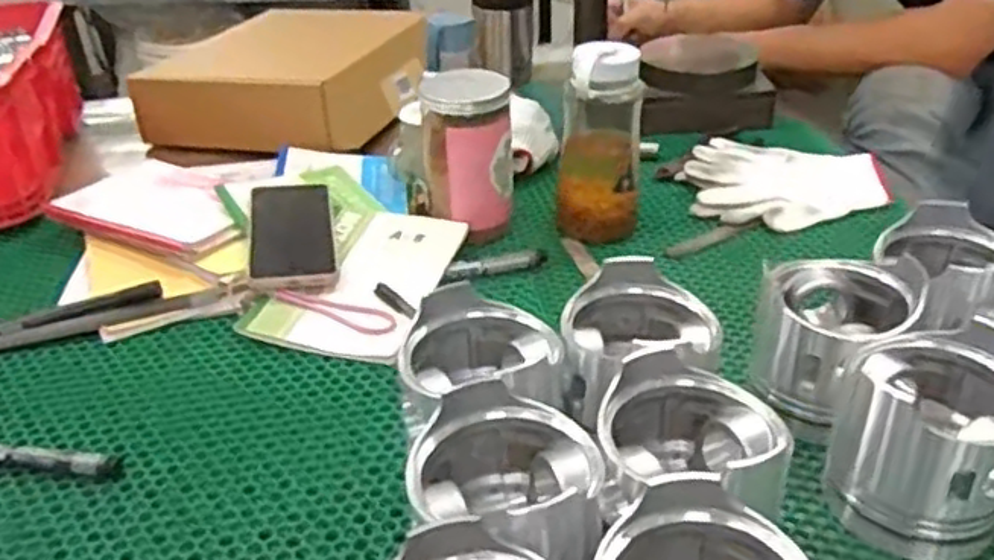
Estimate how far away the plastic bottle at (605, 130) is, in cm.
80.4
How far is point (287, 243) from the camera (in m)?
0.805
